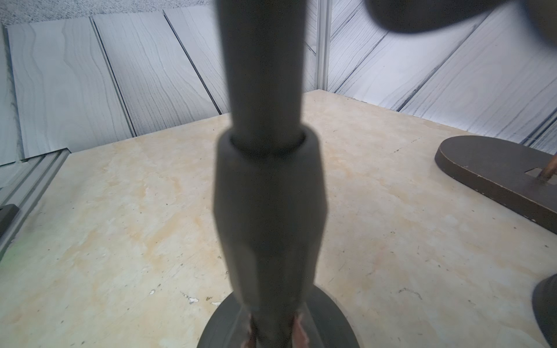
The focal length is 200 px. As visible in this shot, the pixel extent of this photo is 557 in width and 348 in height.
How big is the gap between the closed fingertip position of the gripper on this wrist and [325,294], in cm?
8.7

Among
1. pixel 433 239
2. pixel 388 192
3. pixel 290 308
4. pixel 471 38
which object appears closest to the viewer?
pixel 290 308

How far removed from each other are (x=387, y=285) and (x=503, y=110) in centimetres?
40.4

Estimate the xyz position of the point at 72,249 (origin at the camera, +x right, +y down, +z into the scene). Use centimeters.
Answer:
(-23.4, 6.8, 22.4)

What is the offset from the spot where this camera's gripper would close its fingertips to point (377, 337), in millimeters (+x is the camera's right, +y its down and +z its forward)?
(73, 51, 45)

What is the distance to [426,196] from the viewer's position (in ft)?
0.798

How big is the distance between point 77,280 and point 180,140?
296 mm

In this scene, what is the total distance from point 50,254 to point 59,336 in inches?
4.37

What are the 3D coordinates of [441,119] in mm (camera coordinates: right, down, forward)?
(356, -131, 417)

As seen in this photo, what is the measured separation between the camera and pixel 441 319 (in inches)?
5.70

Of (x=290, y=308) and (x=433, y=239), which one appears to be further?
(x=433, y=239)

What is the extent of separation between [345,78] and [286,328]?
661 millimetres

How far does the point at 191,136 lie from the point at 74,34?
0.848ft

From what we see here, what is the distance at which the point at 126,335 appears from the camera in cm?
15.3

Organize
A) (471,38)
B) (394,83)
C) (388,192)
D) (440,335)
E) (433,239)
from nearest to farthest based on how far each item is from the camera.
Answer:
(440,335)
(433,239)
(388,192)
(471,38)
(394,83)

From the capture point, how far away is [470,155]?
0.270 m

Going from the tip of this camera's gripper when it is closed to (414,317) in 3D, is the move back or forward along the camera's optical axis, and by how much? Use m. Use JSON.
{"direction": "forward", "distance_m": 0.052}

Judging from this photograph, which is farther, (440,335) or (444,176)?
(444,176)

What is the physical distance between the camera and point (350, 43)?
54.3cm

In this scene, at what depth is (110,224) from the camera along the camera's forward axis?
250mm

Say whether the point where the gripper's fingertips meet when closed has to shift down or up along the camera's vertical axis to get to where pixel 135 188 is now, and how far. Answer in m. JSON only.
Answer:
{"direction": "up", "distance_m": 0.046}

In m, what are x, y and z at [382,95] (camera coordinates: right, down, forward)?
(0.282, -0.219, 0.511)

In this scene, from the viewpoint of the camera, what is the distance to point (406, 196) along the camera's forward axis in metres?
0.246

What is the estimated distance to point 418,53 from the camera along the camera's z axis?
0.417 m

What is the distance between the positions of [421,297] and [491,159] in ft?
0.752

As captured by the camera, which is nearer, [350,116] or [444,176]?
[444,176]

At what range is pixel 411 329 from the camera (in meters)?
0.142
